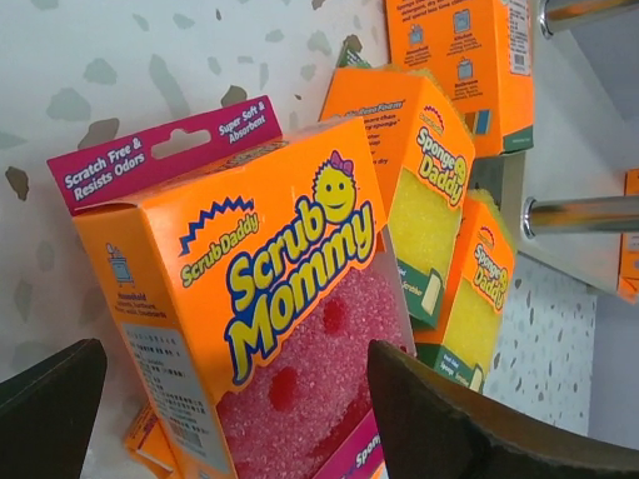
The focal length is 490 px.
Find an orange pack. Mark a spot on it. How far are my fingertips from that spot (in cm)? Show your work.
Where the fingertips would meet: at (233, 348), depth ≈ 14.8 cm
Orange pack: at (459, 19), depth ≈ 30.0 cm
Ahead = object depth − fingertip depth = 30.0 − 14.8 = 15.2 cm
Right of the fingertips ≈ 13.2 cm
Down from the fingertips ≈ -17.9 cm
Distance = √(ahead² + right² + down²) = √(15.2² + 13.2² + (-17.9)²) = 26.9 cm
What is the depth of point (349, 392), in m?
0.185
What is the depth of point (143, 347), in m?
0.152
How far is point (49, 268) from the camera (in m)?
0.187
